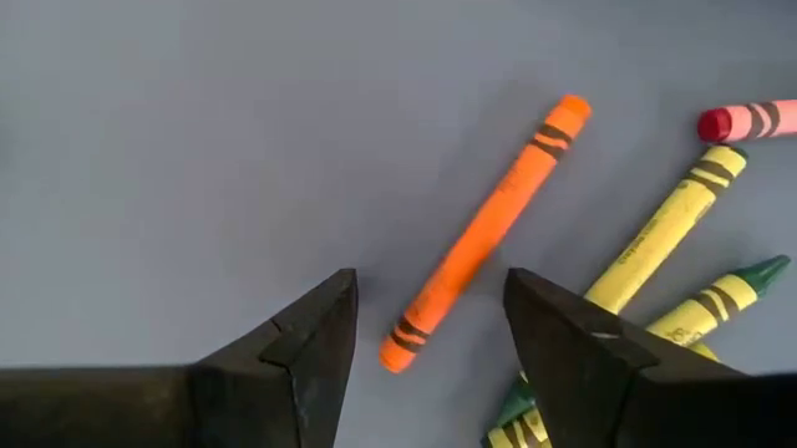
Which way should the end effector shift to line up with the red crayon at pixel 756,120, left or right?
right
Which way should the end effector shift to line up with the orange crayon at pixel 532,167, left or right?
right
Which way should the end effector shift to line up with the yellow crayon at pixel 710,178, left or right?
right
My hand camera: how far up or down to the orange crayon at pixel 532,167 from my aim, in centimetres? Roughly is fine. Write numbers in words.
up: three centimetres
